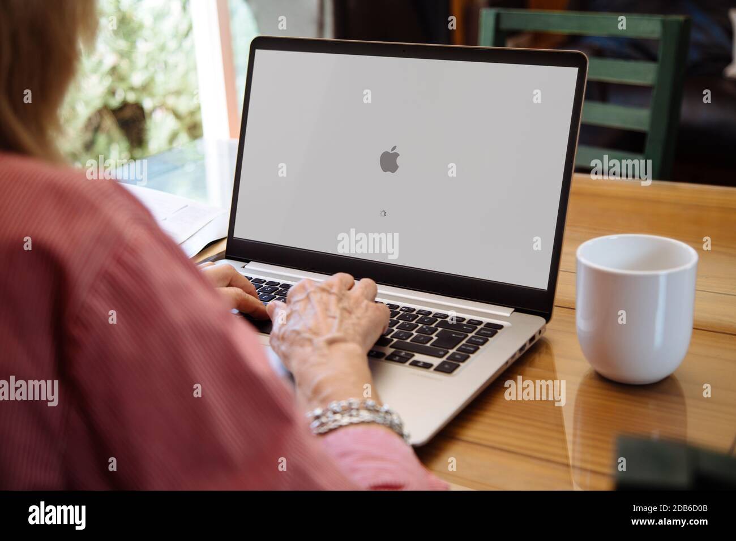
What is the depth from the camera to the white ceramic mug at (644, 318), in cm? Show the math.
Opposite edges: (636, 233), (636, 384)
Actual size across the view ≈ 14.3 cm
Apparent size = 384 - 233 = 151 px
Focal length ≈ 730 px
Distance = focal length · actual size / apparent size = 730 · 14.3 / 151 = 69.1 cm
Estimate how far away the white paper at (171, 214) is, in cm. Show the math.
Opposite edges: (123, 183), (180, 244)
Actual size across the view ≈ 13.5 cm
Apparent size = √((180 - 123)² + (244 - 183)²) = 83 px
Distance = focal length · actual size / apparent size = 730 · 13.5 / 83 = 118.7 cm
